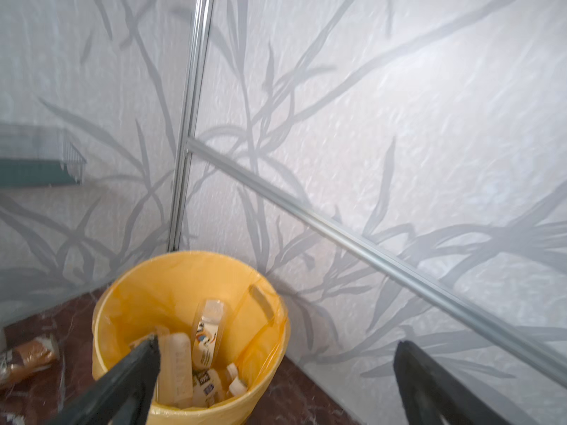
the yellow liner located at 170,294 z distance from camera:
451 millimeters
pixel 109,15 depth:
490 millimeters
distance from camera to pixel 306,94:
536 millimeters
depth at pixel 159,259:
405 millimeters
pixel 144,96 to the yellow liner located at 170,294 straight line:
484 millimeters
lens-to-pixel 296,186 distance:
593 millimeters
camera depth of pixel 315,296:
624 millimeters
